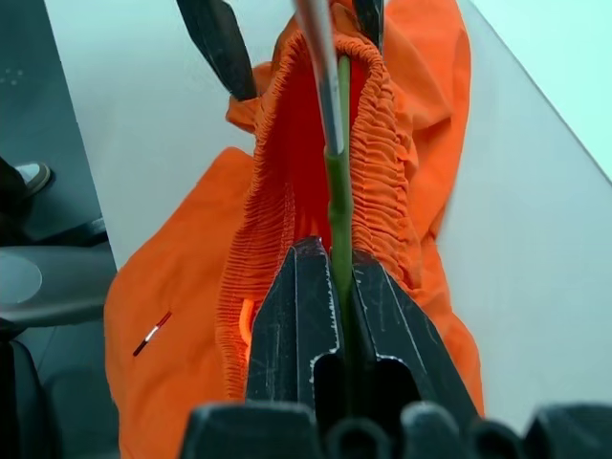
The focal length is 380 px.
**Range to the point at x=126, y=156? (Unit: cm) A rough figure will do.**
I'd say 31 cm.

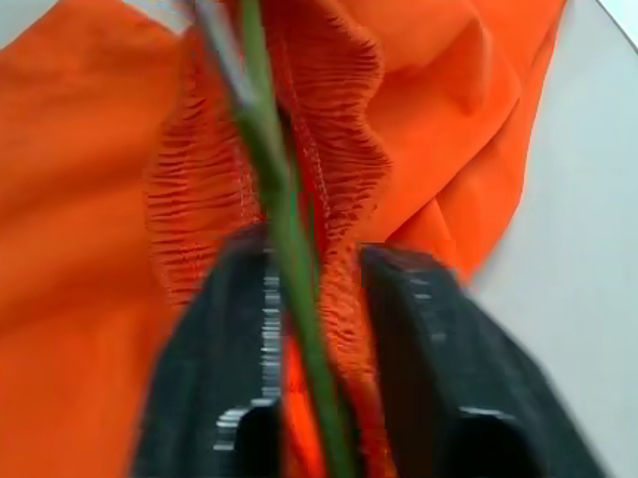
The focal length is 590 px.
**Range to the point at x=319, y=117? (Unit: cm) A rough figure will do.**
I'd say 12 cm.

